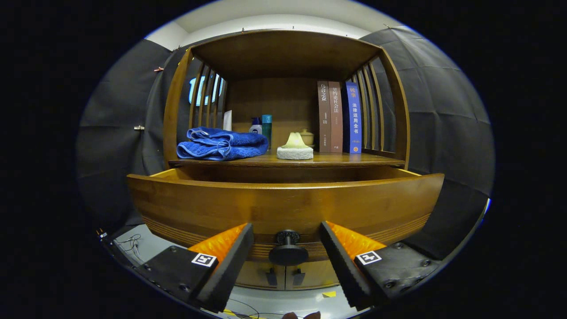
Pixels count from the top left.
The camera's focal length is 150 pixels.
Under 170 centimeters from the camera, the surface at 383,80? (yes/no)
yes
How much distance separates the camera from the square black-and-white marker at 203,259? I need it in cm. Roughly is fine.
6
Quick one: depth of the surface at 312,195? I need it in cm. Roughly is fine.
13
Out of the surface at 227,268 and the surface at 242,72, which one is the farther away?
surface at 242,72
